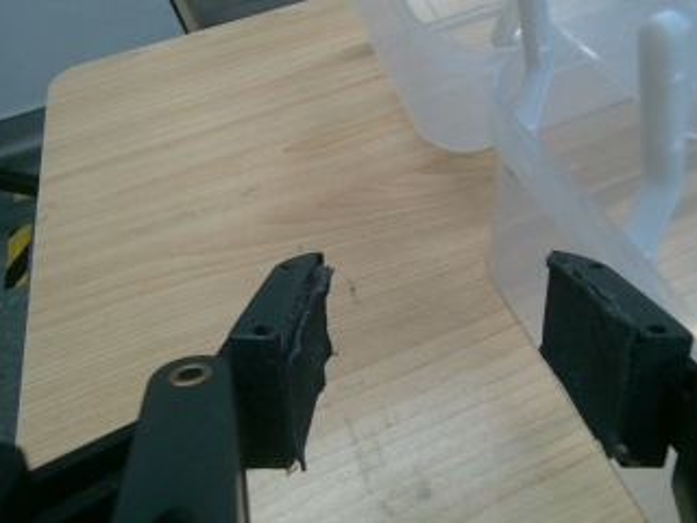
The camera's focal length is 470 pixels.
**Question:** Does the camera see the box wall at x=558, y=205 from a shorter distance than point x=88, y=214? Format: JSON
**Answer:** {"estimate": true}

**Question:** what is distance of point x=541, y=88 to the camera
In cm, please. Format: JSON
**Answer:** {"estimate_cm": 15.2}

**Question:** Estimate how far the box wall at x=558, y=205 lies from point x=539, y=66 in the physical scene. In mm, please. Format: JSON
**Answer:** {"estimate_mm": 48}

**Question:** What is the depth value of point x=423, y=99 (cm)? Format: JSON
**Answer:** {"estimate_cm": 29.4}

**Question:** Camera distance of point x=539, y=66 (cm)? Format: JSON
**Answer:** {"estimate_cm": 14.9}

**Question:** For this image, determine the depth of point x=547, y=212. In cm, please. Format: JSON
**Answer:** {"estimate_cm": 14.4}

